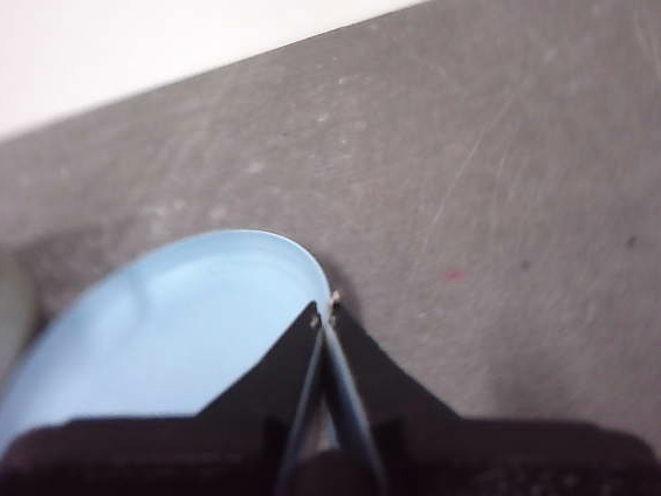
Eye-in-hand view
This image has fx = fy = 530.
Lateral offset, tool tip to the blue plate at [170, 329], in centimetres? Digits only. Count right as positive. -9.7
What up/down adjustment of the end effector, in its own frame, centers it on the blue plate, in centimetres? Digits only. Use signs: + is down. 11.7
What depth would a depth sensor at the camera report for the blue plate, in centimetres? Digits only. 33.5
